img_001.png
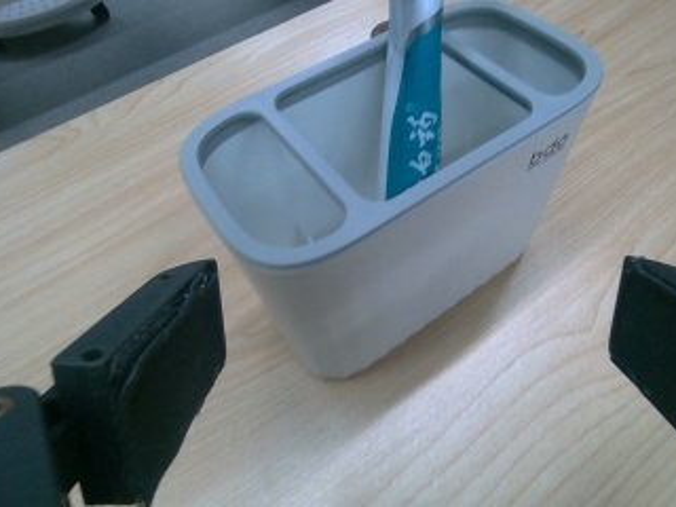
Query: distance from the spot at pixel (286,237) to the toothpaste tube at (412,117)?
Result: 3.2 inches
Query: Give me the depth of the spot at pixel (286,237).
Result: 8.4 inches
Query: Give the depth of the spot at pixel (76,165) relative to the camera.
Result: 12.9 inches
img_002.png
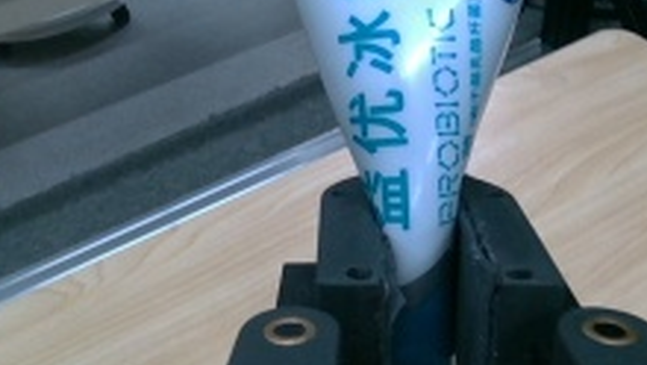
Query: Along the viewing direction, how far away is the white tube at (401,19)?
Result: 3.0 inches
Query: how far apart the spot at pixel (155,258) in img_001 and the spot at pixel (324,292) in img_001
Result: 6.5 inches
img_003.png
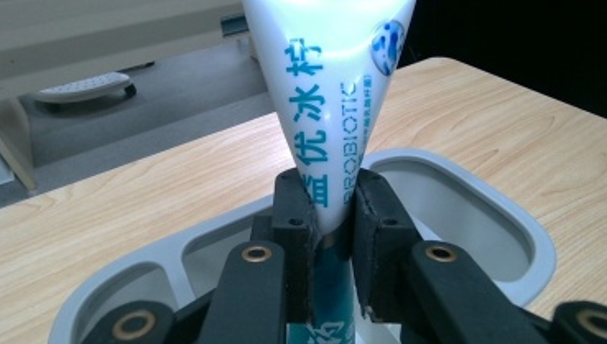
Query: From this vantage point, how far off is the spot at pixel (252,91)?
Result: 68.0 inches
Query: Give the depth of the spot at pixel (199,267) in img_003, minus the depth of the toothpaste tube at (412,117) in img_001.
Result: -1.6 inches
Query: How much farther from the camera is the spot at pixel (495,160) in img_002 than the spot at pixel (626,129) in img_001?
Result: 7.1 inches
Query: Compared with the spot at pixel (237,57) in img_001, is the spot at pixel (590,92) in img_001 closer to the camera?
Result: yes
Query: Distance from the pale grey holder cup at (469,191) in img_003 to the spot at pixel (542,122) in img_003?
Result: 11.8 inches
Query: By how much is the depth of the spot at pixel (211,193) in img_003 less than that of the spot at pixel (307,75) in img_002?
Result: 51.3 inches
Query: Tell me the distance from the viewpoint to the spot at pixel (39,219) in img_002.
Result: 54.5 inches
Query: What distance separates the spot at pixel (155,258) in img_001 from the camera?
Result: 10.8 inches
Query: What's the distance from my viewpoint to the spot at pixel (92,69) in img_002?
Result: 68.5 inches
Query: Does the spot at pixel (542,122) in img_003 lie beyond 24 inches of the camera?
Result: no
